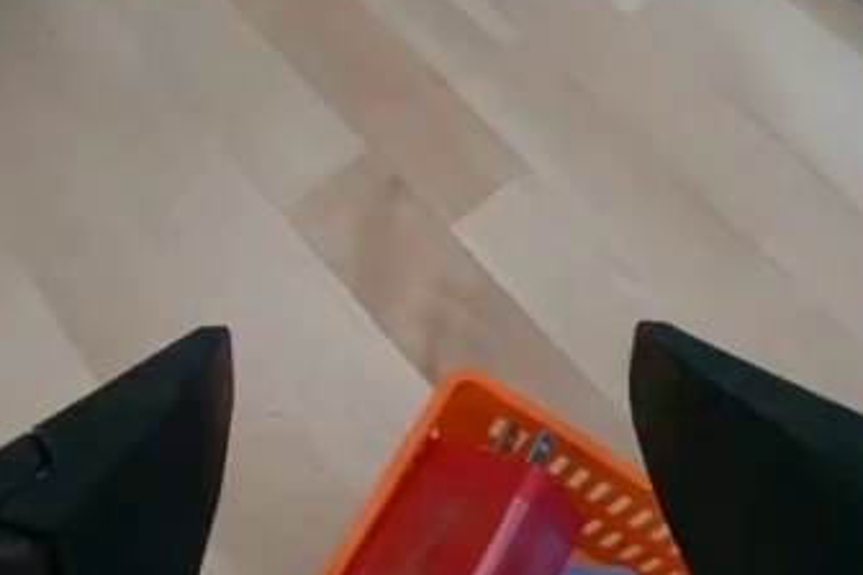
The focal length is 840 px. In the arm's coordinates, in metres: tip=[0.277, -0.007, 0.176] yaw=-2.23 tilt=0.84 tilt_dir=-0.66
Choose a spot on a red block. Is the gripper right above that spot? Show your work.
Red block: pixel (463, 555)
Where the gripper would land: (399, 516)
Gap right in the picture ≈ 0.015 m
Gap up in the picture ≈ -0.011 m
Picture right, in the arm's axes = (cos(yaw), sin(yaw)) = (cos(-2.23), sin(-2.23)) = (-0.612, -0.790)
Picture up, in the arm's axes = (-sin(yaw), cos(yaw)) = (0.790, -0.612)
Move = gap right × picture right + gap up × picture up = 0.015 × (-0.612, -0.790) + (-0.011) × (0.790, -0.612) = (-0.018, -0.005) m
Goal = tip + move = (0.277, -0.007) + (-0.018, -0.005) = (0.259, -0.012) m
Distance to move = √((-0.018)² + (-0.005)²) = 0.019 m
Lined up (within 0.02 m)? 0.019 < 0.02, so yes
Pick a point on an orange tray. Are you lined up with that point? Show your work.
Orange tray: pixel (476, 414)
Where the gripper would land: (399, 516)
Gap right in the picture ≈ 0.025 m
Gap up in the picture ≈ 0.032 m
Picture right, in the arm's axes = (cos(yaw), sin(yaw)) = (cos(-2.23), sin(-2.23)) = (-0.612, -0.790)
Picture up, in the arm's axes = (-sin(yaw), cos(yaw)) = (0.790, -0.612)
Move = gap right × picture right + gap up × picture up = 0.025 × (-0.612, -0.790) + 0.032 × (0.790, -0.612) = (0.010, -0.039) m
Goal = tip + move = (0.277, -0.007) + (0.010, -0.039) = (0.287, -0.046) m
Distance to move = √(0.010² + (-0.039)²) = 0.040 m
Lined up (within 0.02 m)? 0.040 ≥ 0.02, so no
